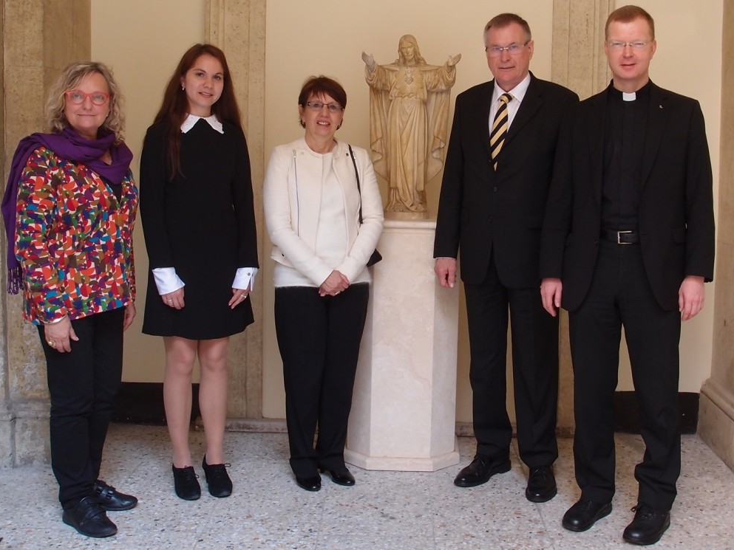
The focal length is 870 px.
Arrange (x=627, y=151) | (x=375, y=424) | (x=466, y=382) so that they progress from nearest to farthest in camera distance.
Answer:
(x=627, y=151)
(x=375, y=424)
(x=466, y=382)

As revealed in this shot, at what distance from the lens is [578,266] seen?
10.8 ft

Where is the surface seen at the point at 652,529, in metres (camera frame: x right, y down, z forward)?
(1.08, 0.96, 3.28)

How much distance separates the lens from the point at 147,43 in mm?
4690

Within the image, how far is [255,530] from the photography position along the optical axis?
3370 millimetres

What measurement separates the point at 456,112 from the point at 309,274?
3.28ft

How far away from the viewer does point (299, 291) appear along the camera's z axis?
369 centimetres

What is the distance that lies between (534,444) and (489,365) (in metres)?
0.39

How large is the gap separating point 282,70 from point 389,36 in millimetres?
602

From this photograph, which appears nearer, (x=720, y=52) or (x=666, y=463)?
(x=666, y=463)

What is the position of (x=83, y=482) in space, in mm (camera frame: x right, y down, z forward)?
(-1097, 803, 3360)

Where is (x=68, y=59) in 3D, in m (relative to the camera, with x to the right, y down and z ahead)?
(-1.48, -1.07, 4.30)

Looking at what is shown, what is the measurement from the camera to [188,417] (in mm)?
3722

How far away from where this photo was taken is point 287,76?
184 inches

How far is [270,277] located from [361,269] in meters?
1.15

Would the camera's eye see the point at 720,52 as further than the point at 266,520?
Yes

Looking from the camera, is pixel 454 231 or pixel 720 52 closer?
pixel 454 231

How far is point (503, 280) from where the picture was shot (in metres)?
3.65

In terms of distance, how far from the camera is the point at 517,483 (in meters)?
3.89

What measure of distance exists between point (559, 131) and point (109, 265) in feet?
6.09

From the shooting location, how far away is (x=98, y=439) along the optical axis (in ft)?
11.3

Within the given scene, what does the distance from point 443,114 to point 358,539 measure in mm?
1979

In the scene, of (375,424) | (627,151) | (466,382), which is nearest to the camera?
(627,151)
